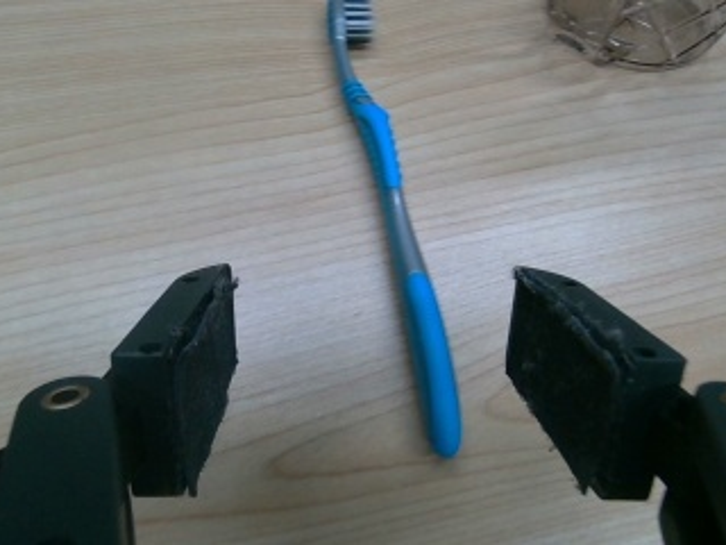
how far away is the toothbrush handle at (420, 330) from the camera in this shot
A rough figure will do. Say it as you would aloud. Five inches.
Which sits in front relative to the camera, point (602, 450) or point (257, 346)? Point (602, 450).
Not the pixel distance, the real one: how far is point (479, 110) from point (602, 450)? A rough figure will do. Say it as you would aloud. Six inches.
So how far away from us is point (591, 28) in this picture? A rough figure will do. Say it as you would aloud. Eight inches.
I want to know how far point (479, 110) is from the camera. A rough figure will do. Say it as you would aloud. Eight inches.
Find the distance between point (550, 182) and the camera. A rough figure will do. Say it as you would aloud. Seven inches.
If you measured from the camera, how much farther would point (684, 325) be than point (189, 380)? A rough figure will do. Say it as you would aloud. Three inches.
